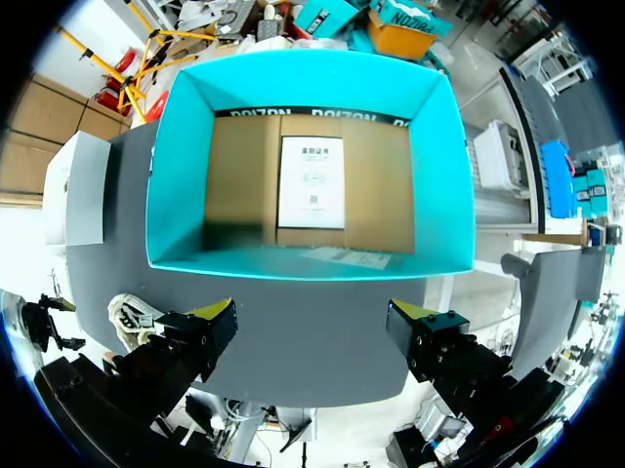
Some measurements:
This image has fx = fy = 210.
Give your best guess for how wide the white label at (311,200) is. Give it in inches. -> 4.4 inches
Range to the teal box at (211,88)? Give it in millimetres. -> 249 millimetres
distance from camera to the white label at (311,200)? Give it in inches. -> 13.6 inches
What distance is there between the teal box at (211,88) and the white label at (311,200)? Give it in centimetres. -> 26.6 centimetres
